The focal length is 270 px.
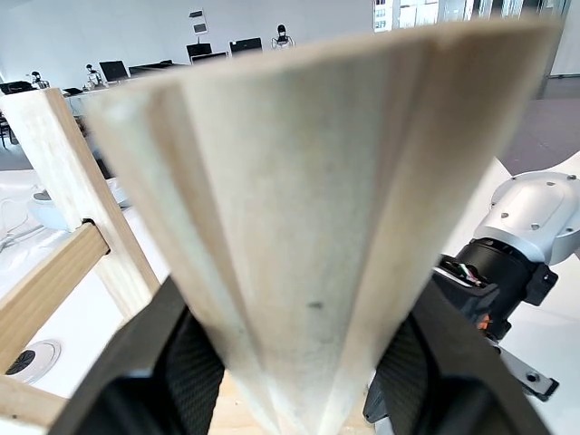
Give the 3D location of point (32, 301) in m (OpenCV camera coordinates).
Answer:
(-0.142, 0.034, 0.146)

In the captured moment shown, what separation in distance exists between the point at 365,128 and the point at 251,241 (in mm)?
26

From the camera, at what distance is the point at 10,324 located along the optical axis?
0.442 ft

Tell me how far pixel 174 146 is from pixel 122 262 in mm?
202

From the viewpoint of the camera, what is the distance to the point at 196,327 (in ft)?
0.202

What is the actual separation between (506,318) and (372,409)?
0.116m

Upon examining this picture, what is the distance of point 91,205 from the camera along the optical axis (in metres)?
0.183

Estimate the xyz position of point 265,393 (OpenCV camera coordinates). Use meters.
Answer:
(-0.009, 0.047, 0.083)

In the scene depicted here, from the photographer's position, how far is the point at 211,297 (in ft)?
0.191

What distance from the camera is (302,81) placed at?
3.4cm

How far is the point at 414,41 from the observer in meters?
0.033

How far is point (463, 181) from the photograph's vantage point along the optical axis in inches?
1.74

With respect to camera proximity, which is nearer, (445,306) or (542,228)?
(445,306)

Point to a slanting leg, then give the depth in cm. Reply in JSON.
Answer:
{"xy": [308, 227], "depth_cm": 4.6}

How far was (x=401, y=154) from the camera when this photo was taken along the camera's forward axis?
40mm

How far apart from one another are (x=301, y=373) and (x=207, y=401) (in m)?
0.024

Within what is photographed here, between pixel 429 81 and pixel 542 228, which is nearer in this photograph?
pixel 429 81

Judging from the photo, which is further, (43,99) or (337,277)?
(43,99)
